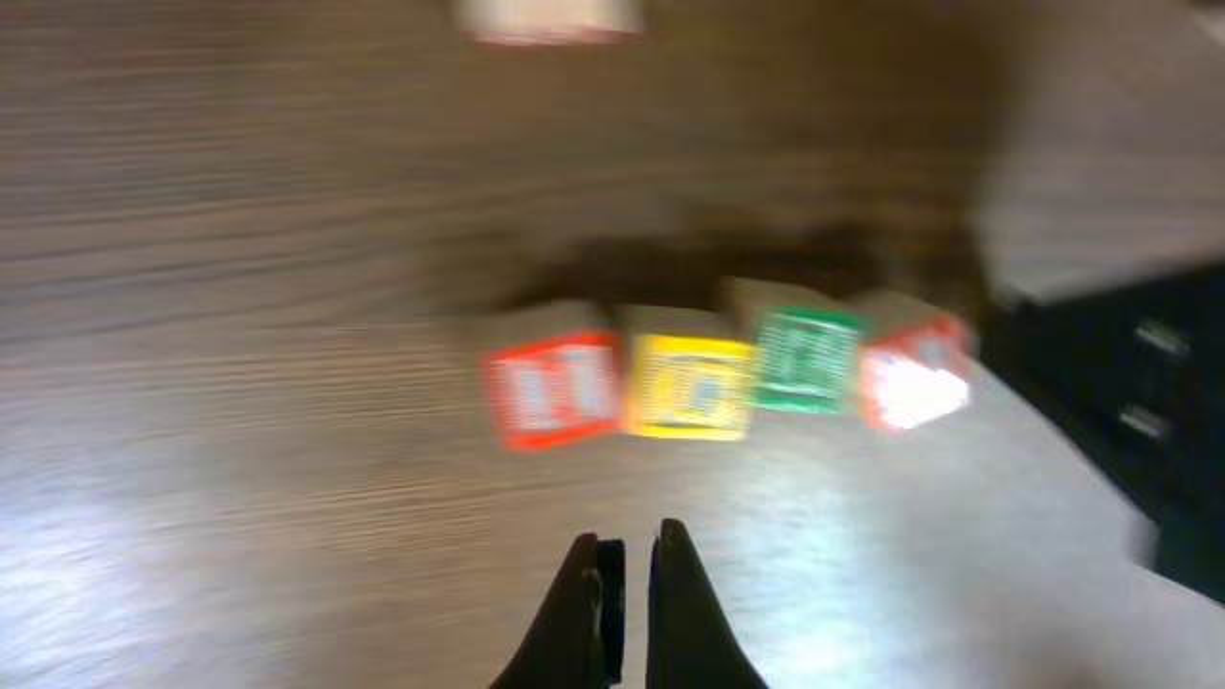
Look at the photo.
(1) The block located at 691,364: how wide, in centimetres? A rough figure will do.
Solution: Best guess: 3 cm.
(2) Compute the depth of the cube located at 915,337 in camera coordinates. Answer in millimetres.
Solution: Around 186 mm.
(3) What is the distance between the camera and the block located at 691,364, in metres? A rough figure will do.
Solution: Its depth is about 0.17 m.
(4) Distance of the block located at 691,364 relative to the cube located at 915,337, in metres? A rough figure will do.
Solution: Estimated: 0.07 m.
